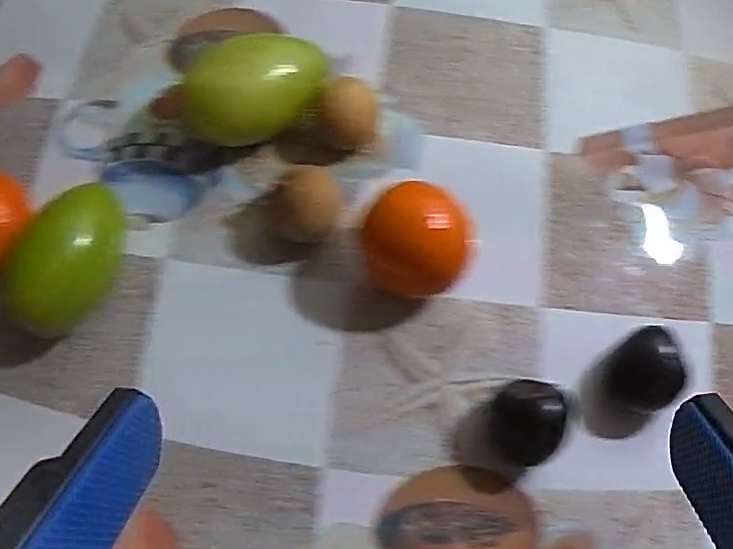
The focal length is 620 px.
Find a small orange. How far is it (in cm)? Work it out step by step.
Pixel: (413, 229)
Endpoints: (398, 294), (434, 185)
Size in pixels = sqrt((434 - 398)**2 + (294 - 185)**2) = 115 px
Actual size ~ 3.6 cm
Distance from the camera = focal length * actual size / size in pixels = 620 * 3.6 / 115 = 19.4 cm
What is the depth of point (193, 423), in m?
0.187
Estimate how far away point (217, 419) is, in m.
0.189
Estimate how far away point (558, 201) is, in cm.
22.6
